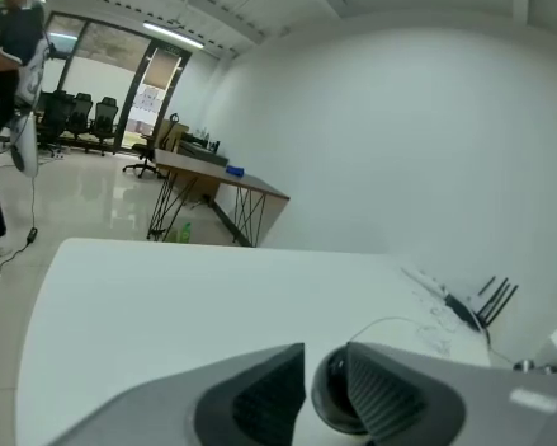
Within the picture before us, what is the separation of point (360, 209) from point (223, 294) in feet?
3.43

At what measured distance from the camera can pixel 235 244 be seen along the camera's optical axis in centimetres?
206.4

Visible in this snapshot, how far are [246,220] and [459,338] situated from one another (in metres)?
1.86

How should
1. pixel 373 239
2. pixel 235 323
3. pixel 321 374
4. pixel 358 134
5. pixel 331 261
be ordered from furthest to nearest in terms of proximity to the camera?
pixel 358 134
pixel 373 239
pixel 331 261
pixel 235 323
pixel 321 374

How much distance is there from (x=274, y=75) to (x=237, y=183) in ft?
5.76

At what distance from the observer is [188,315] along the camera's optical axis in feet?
0.69

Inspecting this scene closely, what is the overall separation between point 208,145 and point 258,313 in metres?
3.16

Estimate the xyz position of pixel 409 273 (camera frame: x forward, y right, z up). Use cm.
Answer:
(71.3, 58.4, -22.1)

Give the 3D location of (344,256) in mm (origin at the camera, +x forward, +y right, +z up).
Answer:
(640, 231, -115)

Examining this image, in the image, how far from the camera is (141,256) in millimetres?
279

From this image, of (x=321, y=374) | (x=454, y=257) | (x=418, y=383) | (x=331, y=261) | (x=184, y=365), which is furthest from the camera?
(x=454, y=257)

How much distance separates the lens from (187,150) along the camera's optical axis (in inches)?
101.73

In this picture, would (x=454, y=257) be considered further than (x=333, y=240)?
No

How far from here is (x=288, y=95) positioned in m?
1.87

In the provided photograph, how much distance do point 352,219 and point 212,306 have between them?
1073 mm

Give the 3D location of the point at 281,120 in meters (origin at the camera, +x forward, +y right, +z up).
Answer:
(1.884, -0.003, 1.044)

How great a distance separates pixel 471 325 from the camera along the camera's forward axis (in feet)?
1.33

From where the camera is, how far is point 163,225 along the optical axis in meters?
1.86

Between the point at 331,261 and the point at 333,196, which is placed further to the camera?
the point at 333,196

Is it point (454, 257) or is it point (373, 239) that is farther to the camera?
point (373, 239)

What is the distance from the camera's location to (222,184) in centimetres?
266.9

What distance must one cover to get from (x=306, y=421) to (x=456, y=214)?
1.06 metres

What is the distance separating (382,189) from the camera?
1.02m
